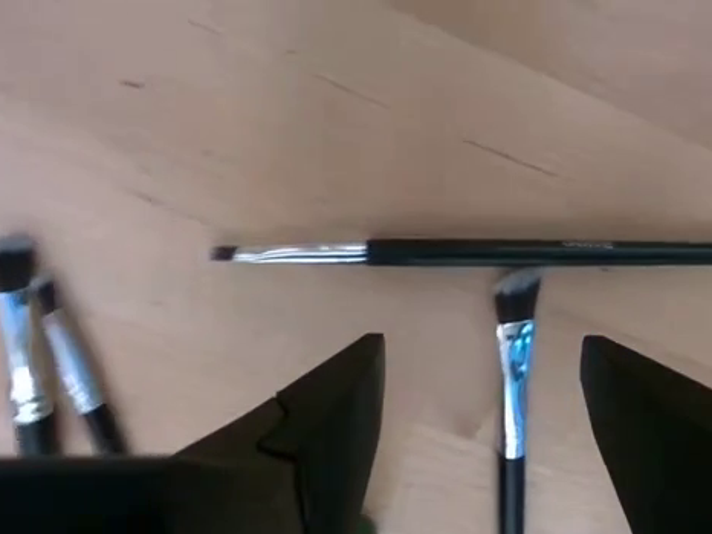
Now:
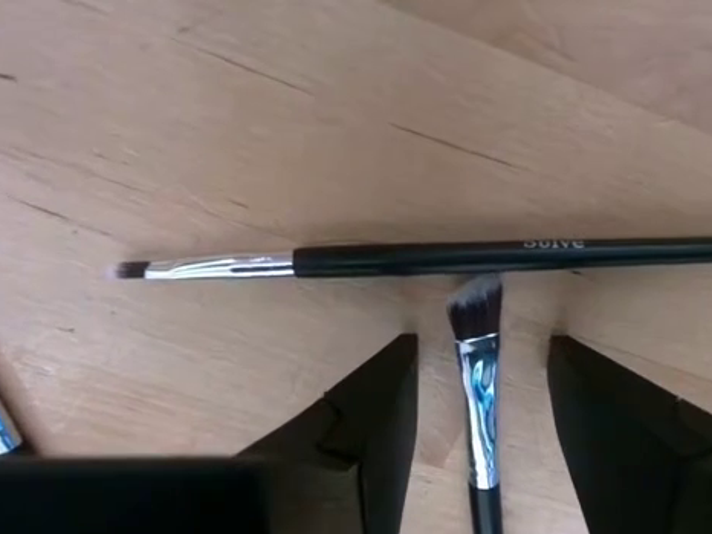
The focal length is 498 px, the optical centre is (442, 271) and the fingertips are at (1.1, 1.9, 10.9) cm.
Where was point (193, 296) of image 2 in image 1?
[271, 278]
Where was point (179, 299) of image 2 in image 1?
[259, 280]
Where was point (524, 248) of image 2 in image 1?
[563, 247]
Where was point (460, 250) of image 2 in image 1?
[509, 246]
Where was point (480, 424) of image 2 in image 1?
[513, 399]
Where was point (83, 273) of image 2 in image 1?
[177, 253]
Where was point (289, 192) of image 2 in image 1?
[364, 190]
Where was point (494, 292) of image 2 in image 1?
[534, 283]
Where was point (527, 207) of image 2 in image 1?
[567, 211]
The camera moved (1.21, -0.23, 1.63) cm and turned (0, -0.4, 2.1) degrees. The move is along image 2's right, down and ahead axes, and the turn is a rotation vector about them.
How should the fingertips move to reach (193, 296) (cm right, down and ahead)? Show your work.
In image 1: (271, 278)
Lens distortion: small
Without the rotation = (271, 278) rotated by (0, 0.4, -2.1) degrees = (275, 284)
Parallax in x = 275 − 193 = 82 px
Pixels from centre = 275 − 442 = -167 px
Depth = (focal length × move right − pixels from centre × move ahead) ÷ parallax = (498 × 1.21 − (-167) × 1.63) ÷ 82 = (602.58 − (-272.21)) ÷ 82 = 874.79 ÷ 82 = 10.7 cm
Right of the camera = (x − centre x) × depth ÷ focal length = (193 − 442) × 10.7 ÷ 498 = -5.3 cm
Down from the camera = (y − centre y) × depth ÷ focal length = (296 − 271) × 10.7 ÷ 498 = 0.5 cm
Offset = (right, down, depth) − fingertips = (-5.3, 0.5, 10.7) − (1.1, 1.9, 10.9) = (-6.4, -1.4, -0.2) cm
Would the fingertips close on that exact spot? no
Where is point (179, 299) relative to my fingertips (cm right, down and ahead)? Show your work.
In image 1: (259, 280)
Lens distortion: small
Without the rotation = (259, 280) rotated by (0, 0.4, -2.1) degrees = (263, 287)
Parallax in x = 263 − 179 = 84 px
Pixels from centre = 263 − 442 = -179 px
Depth = (focal length × move right − pixels from centre × move ahead) ÷ parallax = (498 × 1.21 − (-179) × 1.63) ÷ 84 = (602.58 − (-291.77)) ÷ 84 = 894.35 ÷ 84 = 10.6 cm
Right of the camera = (x − centre x) × depth ÷ focal length = (179 − 442) × 10.6 ÷ 498 = -5.6 cm
Down from the camera = (y − centre y) × depth ÷ focal length = (299 − 271) × 10.6 ÷ 498 = 0.6 cm
Offset = (right, down, depth) − fingertips = (-5.6, 0.6, 10.6) − (1.1, 1.9, 10.9) = (-6.7, -1.3, -0.3) cm
Would the fingertips close on that exact spot? no
